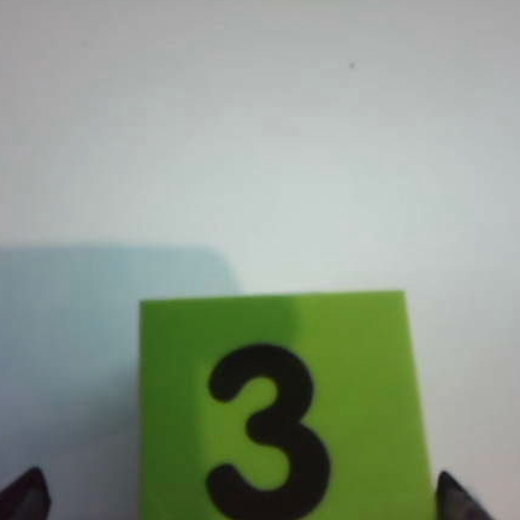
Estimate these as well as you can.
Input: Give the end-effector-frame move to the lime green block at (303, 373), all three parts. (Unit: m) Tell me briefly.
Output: Looks like 0.011 m right, 0.018 m up and 0.009 m forward.
